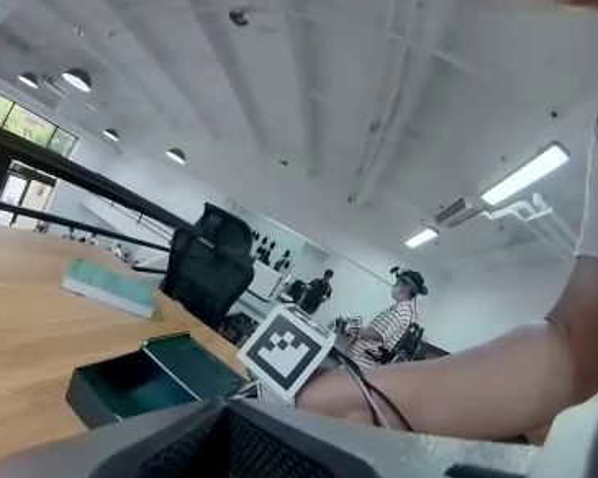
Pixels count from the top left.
Seen from the camera, the point at column 408, row 233 lies at a depth of 5.94 m.
Between the point at column 266, row 238 and the point at column 67, row 374, the one lying at greater depth is the point at column 266, row 238.
The estimated distance from the point at column 77, row 197 to the point at column 258, row 51 is 6.64 m.
